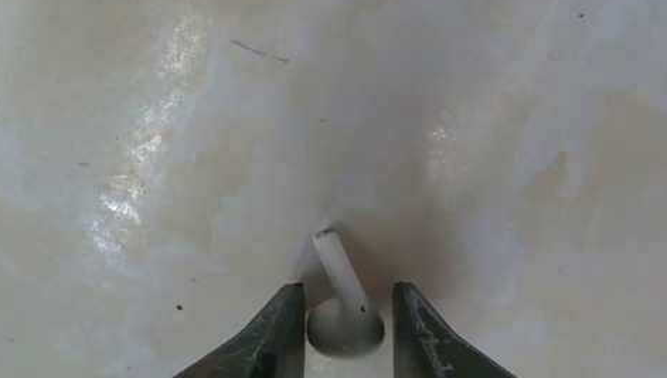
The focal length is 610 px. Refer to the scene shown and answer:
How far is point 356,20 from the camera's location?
133 mm

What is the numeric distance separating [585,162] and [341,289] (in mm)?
66

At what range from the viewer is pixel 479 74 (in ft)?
0.447

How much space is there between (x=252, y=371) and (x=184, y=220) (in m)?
0.063

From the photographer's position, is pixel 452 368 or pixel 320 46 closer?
pixel 452 368

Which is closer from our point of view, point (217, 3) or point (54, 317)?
point (217, 3)

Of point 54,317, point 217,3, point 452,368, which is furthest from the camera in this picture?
point 54,317

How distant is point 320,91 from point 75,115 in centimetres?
5.5

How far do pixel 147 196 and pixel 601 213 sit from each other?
0.108 metres

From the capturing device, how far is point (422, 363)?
94mm

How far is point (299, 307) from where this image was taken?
0.130 metres

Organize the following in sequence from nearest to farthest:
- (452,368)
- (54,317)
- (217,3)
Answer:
(452,368) < (217,3) < (54,317)

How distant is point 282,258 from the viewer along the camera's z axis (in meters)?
0.149

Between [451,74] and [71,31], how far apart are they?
82 millimetres

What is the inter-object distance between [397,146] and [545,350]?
0.224 ft

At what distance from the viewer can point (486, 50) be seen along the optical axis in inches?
5.31

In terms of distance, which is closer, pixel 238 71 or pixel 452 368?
pixel 452 368

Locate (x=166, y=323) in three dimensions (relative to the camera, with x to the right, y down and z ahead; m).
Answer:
(-0.042, 0.034, 0.154)

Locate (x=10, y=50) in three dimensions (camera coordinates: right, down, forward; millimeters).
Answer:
(-69, -30, 135)

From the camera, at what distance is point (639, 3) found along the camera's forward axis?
0.132 metres

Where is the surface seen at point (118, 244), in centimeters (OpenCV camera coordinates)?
(-5.1, 1.3, 14.8)

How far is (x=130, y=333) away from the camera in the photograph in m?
0.155

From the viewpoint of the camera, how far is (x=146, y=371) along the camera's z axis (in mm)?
158
